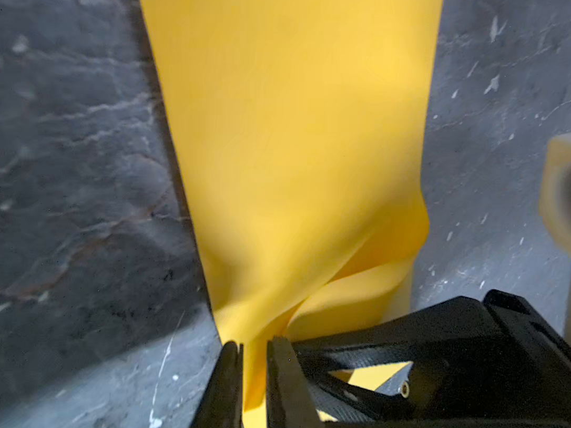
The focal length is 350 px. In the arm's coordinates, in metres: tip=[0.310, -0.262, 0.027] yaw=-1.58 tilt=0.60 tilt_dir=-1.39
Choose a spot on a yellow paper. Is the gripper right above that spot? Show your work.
Yellow paper: at (293, 43)
Spot straight below the gripper: (222, 326)
Offset right in the image ~ 0.020 m
Offset up in the image ~ 0.076 m
Image right, in the arm's axes = (cos(yaw), sin(yaw)) = (cos(-1.58), sin(-1.58)) = (-0.009, -1.000)
Image up, in the arm's axes = (-sin(yaw), cos(yaw)) = (1.000, -0.009)
Move = offset right * image right + offset up * image up = 0.020 * (-0.009, -1.000) + 0.076 * (1.000, -0.009) = (0.076, -0.021) m
New position = tip + move = (0.310, -0.262) + (0.076, -0.021) = (0.386, -0.283) m
Distance to move = sqrt(0.076**2 + (-0.021)**2) = 0.079 m
Lined up (within 0.02 m)? 0.079 >= 0.02, so no
